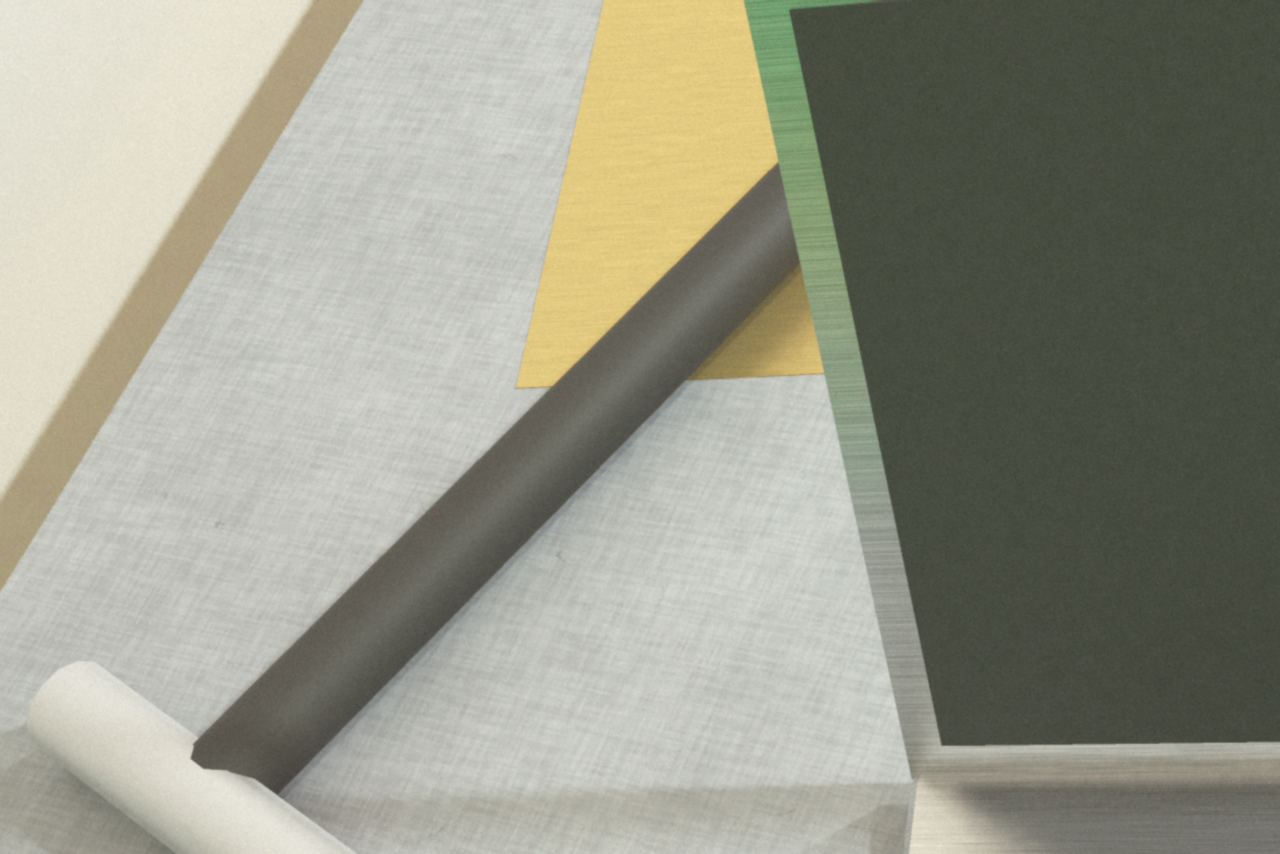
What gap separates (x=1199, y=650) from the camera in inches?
28.29

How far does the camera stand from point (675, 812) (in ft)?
2.58

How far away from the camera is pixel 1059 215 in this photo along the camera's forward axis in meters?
0.66

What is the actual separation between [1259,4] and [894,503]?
0.15m

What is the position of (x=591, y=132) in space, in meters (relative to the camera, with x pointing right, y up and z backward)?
(-0.014, 0.087, -0.947)

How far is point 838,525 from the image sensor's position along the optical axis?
83.0 cm

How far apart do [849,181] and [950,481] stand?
0.08 m

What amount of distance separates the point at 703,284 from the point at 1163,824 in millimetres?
210

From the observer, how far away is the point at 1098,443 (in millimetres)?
690

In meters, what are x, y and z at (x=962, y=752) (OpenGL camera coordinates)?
(0.076, -0.077, -0.753)

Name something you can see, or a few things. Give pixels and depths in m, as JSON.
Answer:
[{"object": "hammer", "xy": [413, 575], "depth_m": 0.823}]

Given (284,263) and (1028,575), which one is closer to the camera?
(1028,575)

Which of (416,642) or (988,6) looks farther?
(416,642)

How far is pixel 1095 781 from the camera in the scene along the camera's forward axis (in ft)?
2.45

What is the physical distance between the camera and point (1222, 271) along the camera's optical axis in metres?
0.66

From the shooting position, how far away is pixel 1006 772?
0.75m

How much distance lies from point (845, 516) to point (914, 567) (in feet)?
0.36

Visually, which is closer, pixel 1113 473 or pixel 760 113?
pixel 1113 473
